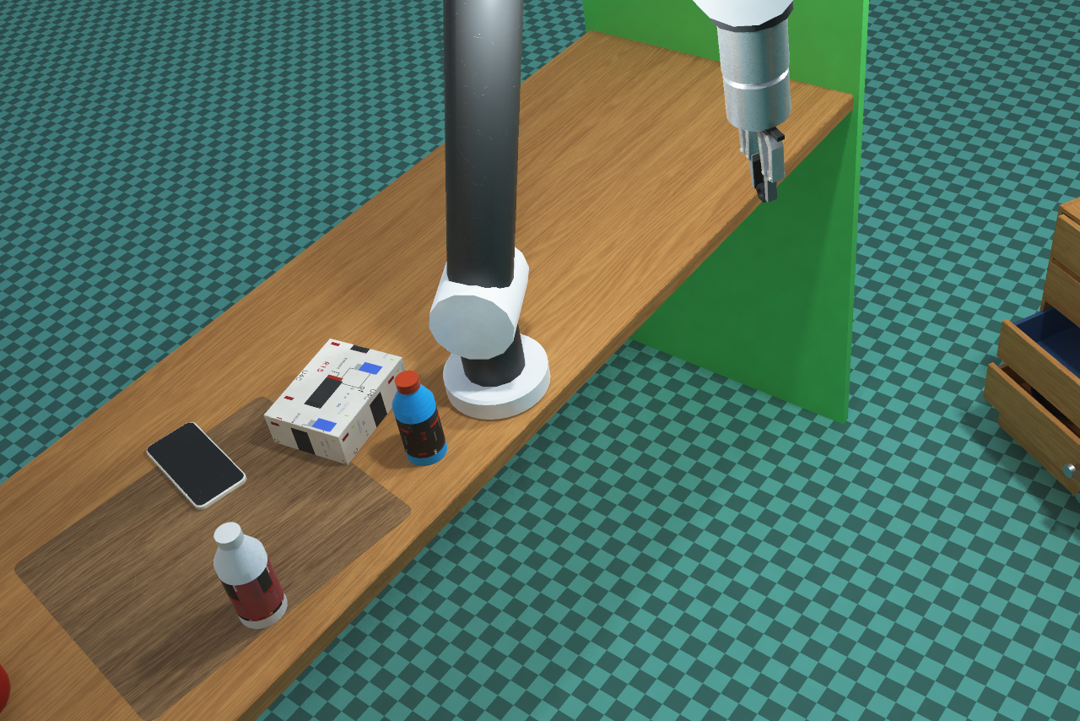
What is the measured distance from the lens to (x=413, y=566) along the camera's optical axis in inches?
98.20

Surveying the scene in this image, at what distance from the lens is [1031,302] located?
282.1 centimetres

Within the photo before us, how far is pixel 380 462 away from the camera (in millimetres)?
1602

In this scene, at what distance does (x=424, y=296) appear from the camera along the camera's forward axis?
72.58 inches

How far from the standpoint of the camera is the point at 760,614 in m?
2.30

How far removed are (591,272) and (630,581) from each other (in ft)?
2.63

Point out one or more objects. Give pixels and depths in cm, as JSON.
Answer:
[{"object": "box", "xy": [336, 401], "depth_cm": 162.0}, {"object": "phone", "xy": [196, 465], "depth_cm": 163.1}]

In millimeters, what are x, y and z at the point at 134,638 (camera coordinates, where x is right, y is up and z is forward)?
(-476, -326, 1444)

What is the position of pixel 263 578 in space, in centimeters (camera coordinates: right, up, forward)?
(-31.2, -24.6, 138.9)

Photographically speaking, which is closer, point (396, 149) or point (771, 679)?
point (771, 679)

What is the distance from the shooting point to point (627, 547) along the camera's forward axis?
96.78 inches

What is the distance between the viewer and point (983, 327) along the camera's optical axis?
9.124ft

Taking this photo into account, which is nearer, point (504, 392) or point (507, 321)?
point (507, 321)

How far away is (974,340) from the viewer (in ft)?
9.04

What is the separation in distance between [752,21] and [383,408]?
0.74m

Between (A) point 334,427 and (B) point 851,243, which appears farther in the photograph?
(B) point 851,243

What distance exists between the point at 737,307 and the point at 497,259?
3.984ft

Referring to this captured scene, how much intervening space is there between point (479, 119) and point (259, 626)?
0.63 metres
